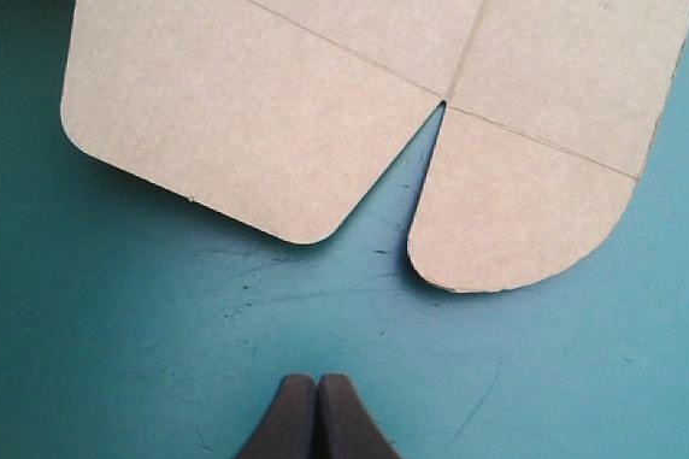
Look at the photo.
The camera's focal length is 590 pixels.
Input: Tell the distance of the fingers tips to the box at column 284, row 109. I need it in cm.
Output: approximately 18.9 cm
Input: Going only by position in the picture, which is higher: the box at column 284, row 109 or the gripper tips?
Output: the box at column 284, row 109
